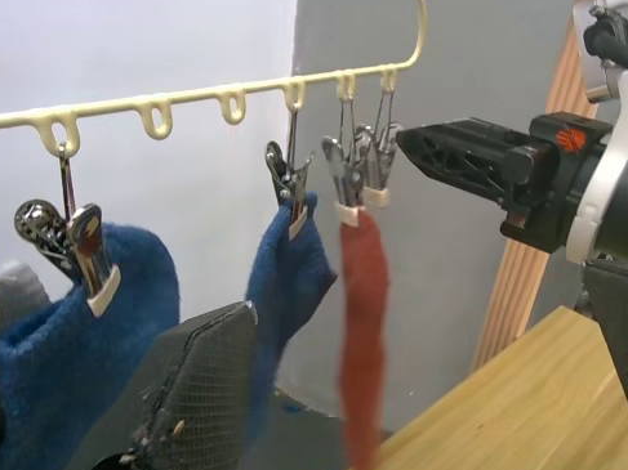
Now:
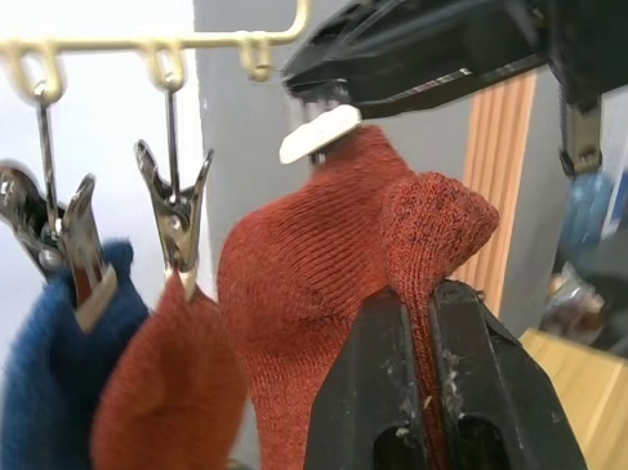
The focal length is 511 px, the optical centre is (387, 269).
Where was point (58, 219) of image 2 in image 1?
[292, 180]
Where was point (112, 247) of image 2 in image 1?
[308, 198]
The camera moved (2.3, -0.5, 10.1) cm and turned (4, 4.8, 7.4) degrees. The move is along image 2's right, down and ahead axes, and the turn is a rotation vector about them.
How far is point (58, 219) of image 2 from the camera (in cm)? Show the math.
In image 1: (292, 180)
Lens distortion: too large to triangulate
Estimated depth ≈ 14.2 cm
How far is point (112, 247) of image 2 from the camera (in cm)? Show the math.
In image 1: (308, 198)
Lens distortion: small
Without the rotation = (308, 198) rotated by (-4, -4.8, -7.4) degrees = (258, 247)
Disparity in x = 258 - 112 = 146 px
Pixels from centre = 258 - 387 = -129 px
Depth = (focal length · move right - pixels from centre · move ahead) / disparity = (511 · 2.3 - (-129) · 10.1) / 146 = (1175.3 - (-1302.9)) / 146 = 2478.2 / 146 = 17.0 cm
